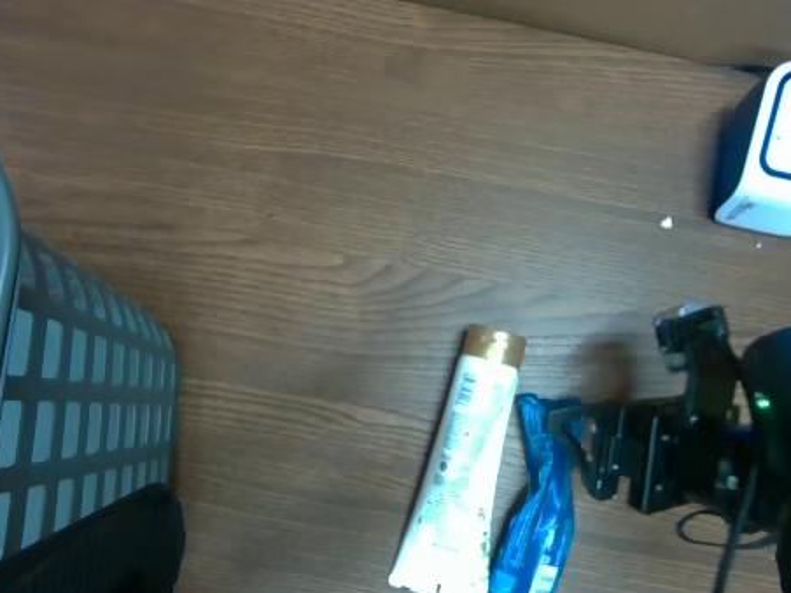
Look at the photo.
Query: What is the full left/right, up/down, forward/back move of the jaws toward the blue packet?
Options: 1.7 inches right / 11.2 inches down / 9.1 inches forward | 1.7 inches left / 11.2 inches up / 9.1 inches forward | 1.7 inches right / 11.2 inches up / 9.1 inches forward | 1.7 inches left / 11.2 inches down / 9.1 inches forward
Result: 1.7 inches right / 11.2 inches down / 9.1 inches forward
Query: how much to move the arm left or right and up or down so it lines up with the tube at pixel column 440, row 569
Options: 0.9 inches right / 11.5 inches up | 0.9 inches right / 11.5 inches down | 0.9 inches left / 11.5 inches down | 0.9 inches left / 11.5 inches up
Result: 0.9 inches left / 11.5 inches down
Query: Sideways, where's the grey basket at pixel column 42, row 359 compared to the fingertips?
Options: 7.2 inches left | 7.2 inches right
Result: 7.2 inches left
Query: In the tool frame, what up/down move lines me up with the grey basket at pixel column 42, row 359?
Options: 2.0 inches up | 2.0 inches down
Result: 2.0 inches down
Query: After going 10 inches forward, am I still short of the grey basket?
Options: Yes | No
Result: No
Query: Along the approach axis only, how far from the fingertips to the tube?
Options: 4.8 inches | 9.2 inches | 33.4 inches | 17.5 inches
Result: 9.2 inches
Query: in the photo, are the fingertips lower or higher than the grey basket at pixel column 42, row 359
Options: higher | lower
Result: lower
